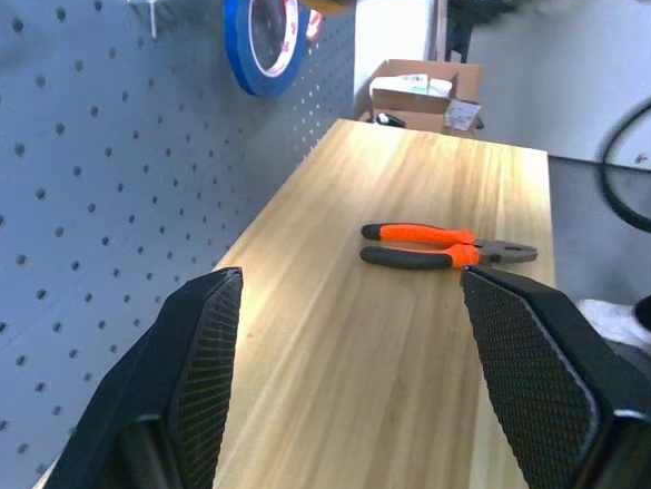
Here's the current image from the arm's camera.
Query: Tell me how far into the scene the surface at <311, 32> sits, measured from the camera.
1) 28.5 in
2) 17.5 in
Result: 2
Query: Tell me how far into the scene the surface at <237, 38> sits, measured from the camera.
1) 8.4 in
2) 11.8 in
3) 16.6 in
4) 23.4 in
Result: 2
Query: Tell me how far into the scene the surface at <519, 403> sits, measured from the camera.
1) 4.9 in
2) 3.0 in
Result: 2
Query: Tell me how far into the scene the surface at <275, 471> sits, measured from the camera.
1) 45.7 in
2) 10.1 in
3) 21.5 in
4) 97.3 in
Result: 2
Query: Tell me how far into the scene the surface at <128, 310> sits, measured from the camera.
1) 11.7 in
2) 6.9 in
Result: 1
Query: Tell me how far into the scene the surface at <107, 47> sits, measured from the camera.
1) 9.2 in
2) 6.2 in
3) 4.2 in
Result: 1
